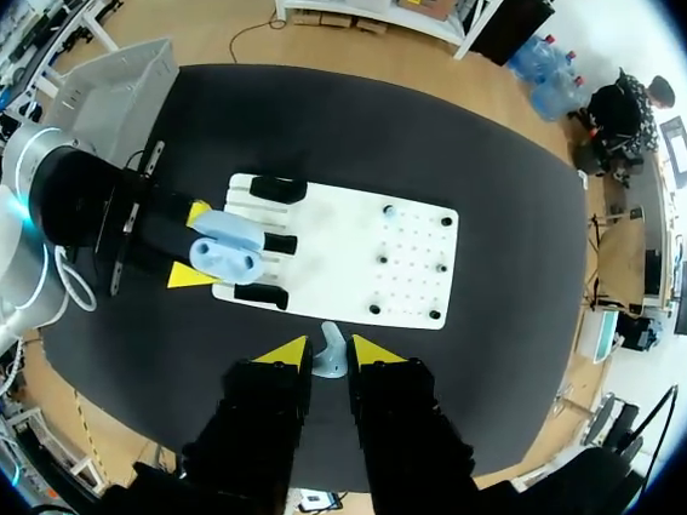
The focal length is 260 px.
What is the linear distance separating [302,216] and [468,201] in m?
0.229

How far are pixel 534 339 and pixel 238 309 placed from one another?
18.49 inches

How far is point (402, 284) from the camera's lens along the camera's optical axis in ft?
1.009

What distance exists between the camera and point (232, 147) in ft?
0.975

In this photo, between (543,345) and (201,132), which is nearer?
(201,132)

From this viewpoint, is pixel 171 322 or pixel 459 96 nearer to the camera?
pixel 171 322

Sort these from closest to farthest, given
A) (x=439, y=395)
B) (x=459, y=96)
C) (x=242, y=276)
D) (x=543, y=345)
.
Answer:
1. (x=242, y=276)
2. (x=439, y=395)
3. (x=543, y=345)
4. (x=459, y=96)

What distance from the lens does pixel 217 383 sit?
11.45 inches

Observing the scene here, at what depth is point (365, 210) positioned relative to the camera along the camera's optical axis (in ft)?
0.999

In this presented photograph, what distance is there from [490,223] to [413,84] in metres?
1.195

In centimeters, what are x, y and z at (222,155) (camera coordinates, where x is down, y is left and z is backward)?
(-13.5, 16.2, -29.6)

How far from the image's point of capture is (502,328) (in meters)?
0.329

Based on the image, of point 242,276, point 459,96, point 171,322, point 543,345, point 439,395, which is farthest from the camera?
point 459,96

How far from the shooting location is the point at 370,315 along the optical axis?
30.4 centimetres

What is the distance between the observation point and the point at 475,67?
1153 millimetres

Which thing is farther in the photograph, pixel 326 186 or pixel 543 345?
pixel 543 345

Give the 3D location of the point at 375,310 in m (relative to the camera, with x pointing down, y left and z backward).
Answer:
(0.062, -0.037, -0.293)

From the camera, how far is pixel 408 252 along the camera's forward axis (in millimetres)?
309

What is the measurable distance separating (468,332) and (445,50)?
170.5 cm

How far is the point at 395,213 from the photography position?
0.308 m

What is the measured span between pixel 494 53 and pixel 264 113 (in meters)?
1.809

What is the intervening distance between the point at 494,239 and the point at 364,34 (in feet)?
4.962

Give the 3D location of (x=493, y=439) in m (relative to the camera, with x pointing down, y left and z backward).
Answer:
(0.346, -0.283, -0.328)
